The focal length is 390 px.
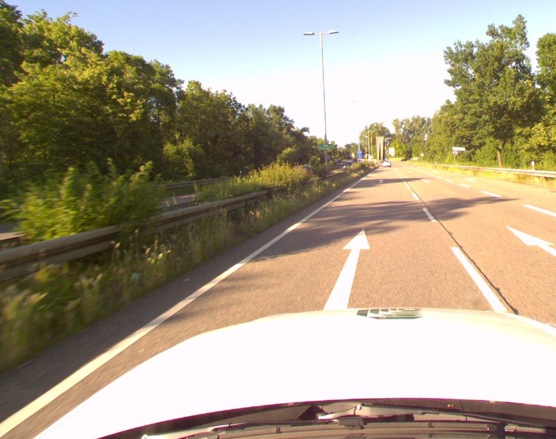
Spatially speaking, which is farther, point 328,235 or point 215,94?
point 215,94

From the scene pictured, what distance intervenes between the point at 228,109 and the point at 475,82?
1215 inches

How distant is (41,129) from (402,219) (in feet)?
76.0

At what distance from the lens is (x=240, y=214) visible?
1033 centimetres

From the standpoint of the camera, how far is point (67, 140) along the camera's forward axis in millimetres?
26507

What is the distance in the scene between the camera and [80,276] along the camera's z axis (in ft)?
16.9

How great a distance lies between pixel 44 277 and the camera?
4.58 meters

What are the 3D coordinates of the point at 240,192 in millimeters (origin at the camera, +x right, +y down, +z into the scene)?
(-831, -694, 10386)

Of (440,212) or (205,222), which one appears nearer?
(205,222)

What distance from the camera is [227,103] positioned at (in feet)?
163

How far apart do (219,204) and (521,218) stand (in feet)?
23.5

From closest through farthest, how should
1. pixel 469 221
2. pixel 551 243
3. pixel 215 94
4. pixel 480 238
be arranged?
1. pixel 551 243
2. pixel 480 238
3. pixel 469 221
4. pixel 215 94

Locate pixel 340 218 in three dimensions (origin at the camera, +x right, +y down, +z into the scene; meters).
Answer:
(1.69, -0.01, 10.53)

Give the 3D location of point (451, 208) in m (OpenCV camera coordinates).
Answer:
(5.32, -0.23, 11.38)

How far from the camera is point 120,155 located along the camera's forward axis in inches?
1133

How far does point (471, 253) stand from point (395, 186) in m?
17.0

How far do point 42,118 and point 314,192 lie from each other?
715 inches

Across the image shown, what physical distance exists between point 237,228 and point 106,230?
11.9 feet

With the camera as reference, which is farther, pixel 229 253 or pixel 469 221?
pixel 469 221

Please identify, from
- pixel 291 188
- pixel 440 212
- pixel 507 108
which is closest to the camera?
pixel 440 212

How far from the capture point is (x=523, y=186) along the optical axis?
18097 mm

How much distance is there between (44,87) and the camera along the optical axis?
26.7 m

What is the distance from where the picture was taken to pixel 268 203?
1109 cm
